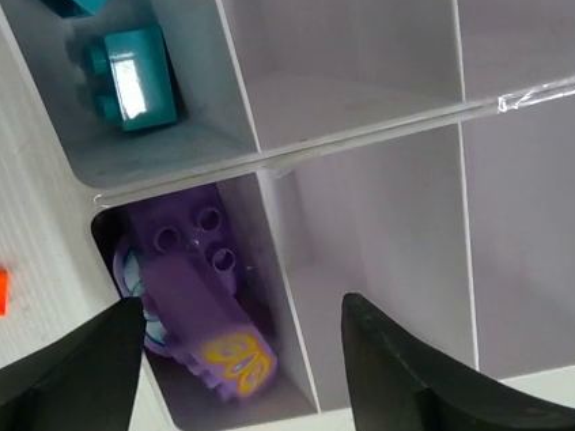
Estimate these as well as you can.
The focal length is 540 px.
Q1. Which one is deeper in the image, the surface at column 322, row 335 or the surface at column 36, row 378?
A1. The surface at column 322, row 335.

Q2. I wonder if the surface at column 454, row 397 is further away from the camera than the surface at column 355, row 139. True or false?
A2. False.

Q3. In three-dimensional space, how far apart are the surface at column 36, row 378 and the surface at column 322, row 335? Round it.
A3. ~6 inches.

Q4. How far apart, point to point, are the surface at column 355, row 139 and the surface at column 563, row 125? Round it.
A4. ~3 inches.

